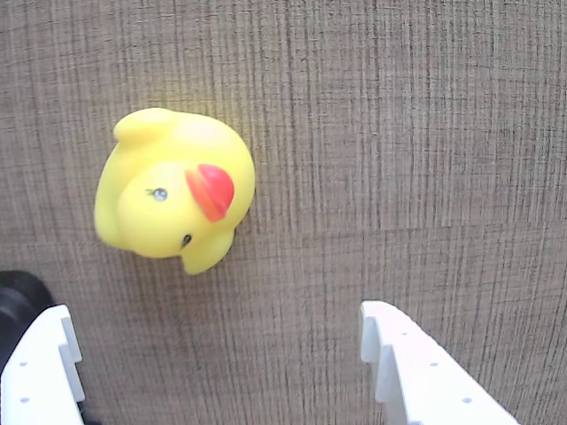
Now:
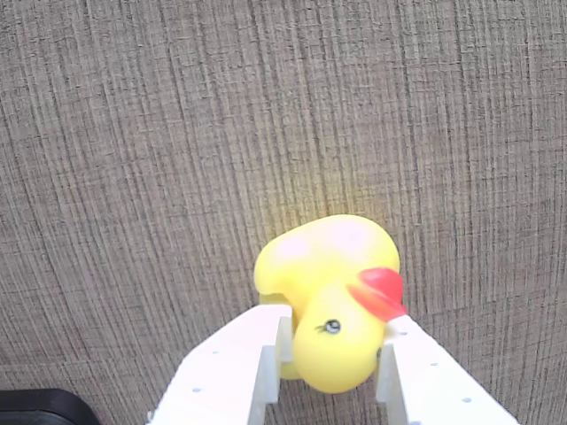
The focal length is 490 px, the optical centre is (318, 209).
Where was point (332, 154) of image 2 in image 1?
[300, 54]
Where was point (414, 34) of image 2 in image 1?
out of view
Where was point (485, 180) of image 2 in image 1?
[443, 99]
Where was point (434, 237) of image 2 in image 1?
[391, 149]
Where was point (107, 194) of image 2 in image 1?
[98, 75]
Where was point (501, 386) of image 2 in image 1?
[453, 326]
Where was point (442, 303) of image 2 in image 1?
[396, 220]
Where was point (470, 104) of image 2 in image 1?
[433, 26]
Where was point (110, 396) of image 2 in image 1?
[70, 283]
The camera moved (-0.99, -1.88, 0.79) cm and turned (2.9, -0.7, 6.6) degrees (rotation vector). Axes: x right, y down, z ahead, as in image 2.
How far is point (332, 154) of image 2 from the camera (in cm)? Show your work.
Same point in image 1: (300, 54)
Lens distortion: too large to triangulate
Depth by eye ≈ 10.5 cm
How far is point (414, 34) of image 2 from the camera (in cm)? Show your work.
Same point in image 1: out of view, so can't triangulate
Depth by eye ≈ 9.6 cm
